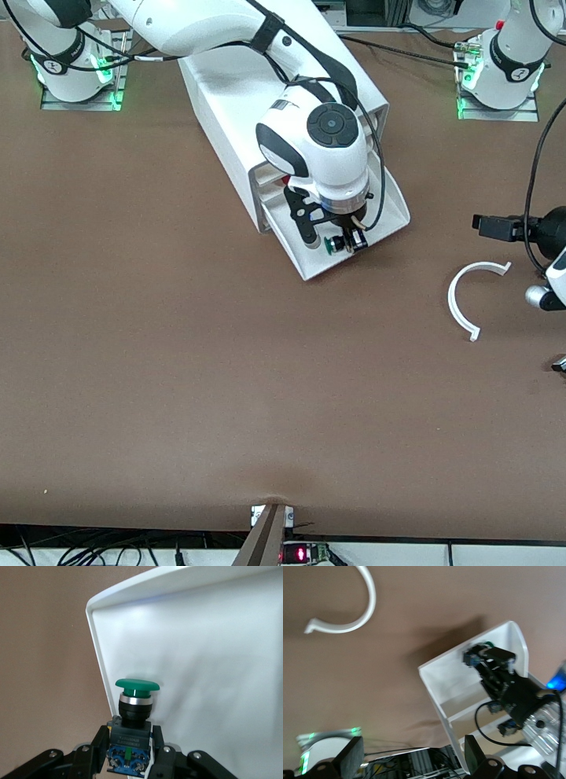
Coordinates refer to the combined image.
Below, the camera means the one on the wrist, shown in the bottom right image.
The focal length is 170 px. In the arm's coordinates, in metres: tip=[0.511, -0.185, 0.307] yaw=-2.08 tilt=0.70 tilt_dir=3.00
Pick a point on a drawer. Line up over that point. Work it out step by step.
Drawer: pixel (437, 681)
Spot straight below the gripper: (380, 614)
Error right in the picture: about 0.115 m
Error up in the picture: about -0.173 m
Picture right, in the arm's axes = (cos(yaw), sin(yaw)) = (cos(-2.08), sin(-2.08)) = (-0.487, -0.873)
Picture up, in the arm's axes = (-sin(yaw), cos(yaw)) = (0.873, -0.487)
Move = error right * picture right + error up * picture up = 0.115 * (-0.487, -0.873) + (-0.173) * (0.873, -0.487) = (-0.207, -0.016) m
Goal = tip + move = (0.511, -0.185) + (-0.207, -0.016) = (0.304, -0.201) m
Distance to move = sqrt((-0.207)^2 + (-0.016)^2) = 0.208 m
Already lined up (within 0.02 m)? 0.208 >= 0.02, so no
